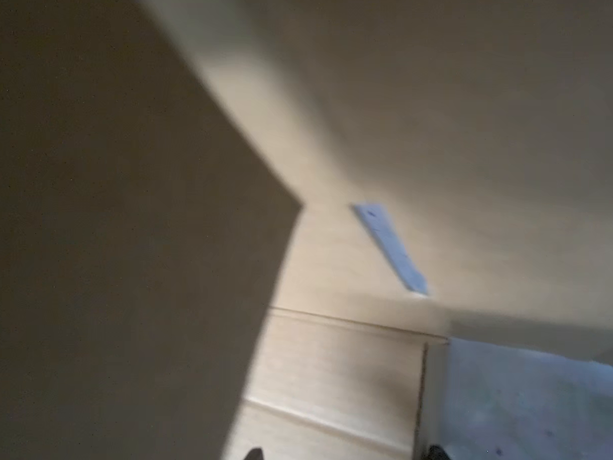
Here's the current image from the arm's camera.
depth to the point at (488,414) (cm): 10.3
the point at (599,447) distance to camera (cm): 8.6
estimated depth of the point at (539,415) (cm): 9.5
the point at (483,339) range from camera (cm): 10.5
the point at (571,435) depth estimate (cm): 9.0
